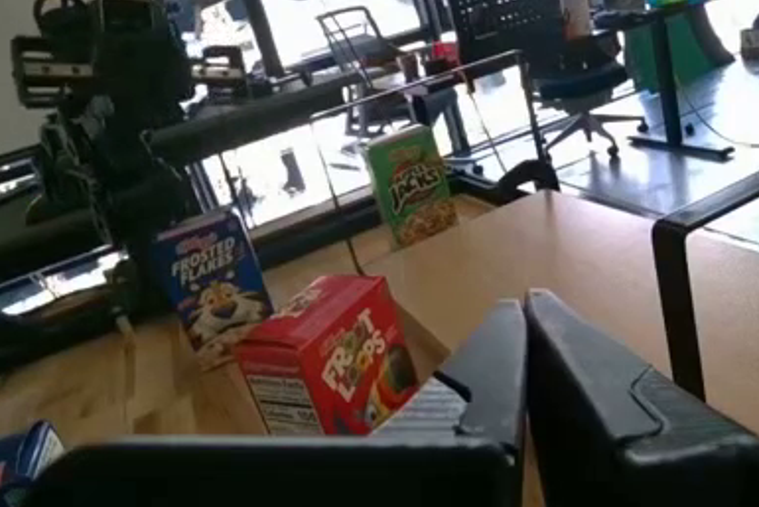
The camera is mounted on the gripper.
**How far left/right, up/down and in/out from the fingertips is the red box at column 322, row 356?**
Approximately 8 cm left, 11 cm down and 16 cm forward.

